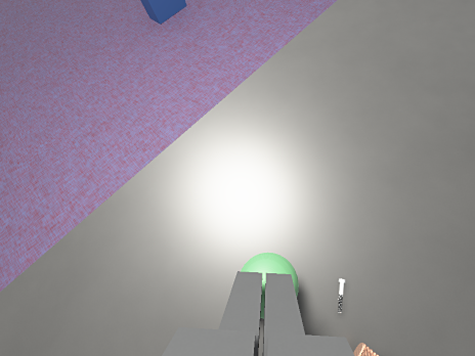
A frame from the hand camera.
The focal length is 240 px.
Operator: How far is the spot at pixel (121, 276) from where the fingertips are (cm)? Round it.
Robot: 13 cm
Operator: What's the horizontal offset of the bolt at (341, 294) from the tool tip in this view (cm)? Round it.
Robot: 5 cm right
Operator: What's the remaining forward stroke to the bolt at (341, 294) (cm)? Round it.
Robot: 3 cm
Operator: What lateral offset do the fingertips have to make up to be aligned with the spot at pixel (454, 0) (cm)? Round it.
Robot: 22 cm right
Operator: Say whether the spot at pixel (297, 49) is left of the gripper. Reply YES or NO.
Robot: NO
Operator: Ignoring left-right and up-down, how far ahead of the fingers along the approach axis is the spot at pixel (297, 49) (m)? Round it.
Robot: 0.15 m
